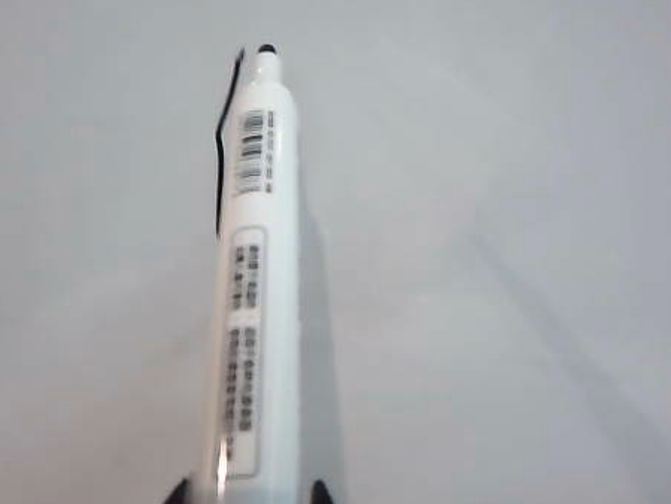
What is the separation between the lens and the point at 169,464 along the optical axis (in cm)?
28.1

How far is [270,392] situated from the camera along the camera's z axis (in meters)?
0.100

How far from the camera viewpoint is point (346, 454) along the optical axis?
235 mm

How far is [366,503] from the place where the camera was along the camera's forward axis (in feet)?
0.781

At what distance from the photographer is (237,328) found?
4.18 inches

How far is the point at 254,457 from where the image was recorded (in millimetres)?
92

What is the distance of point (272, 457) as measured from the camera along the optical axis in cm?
9.4

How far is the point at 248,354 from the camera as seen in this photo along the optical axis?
0.103 metres

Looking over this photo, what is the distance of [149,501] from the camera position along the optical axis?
0.295 meters
